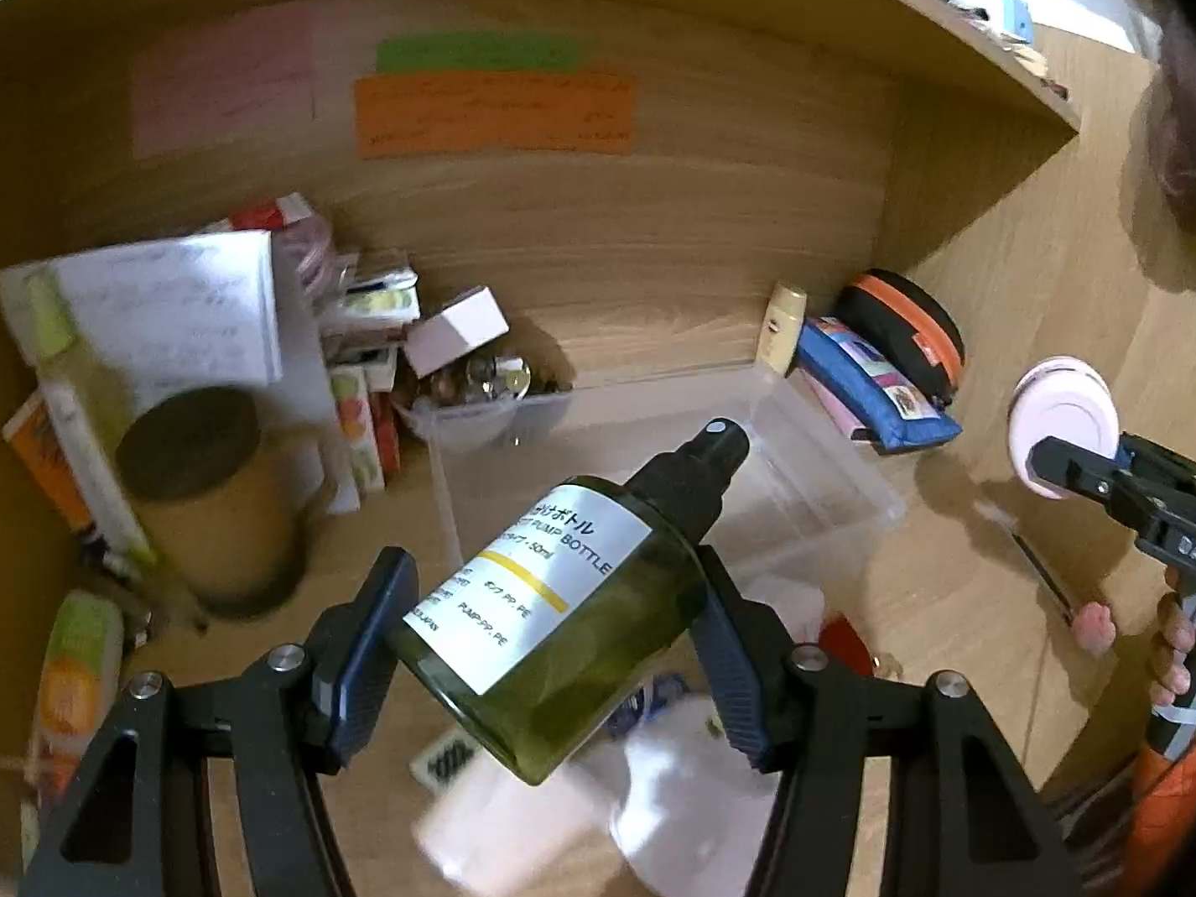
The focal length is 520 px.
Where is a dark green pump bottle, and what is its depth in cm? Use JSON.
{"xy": [558, 621], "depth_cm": 8.6}
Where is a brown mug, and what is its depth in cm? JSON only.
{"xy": [214, 503], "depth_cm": 20.4}
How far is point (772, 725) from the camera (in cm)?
6.4
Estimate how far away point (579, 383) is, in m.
0.443
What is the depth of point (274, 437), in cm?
26.4
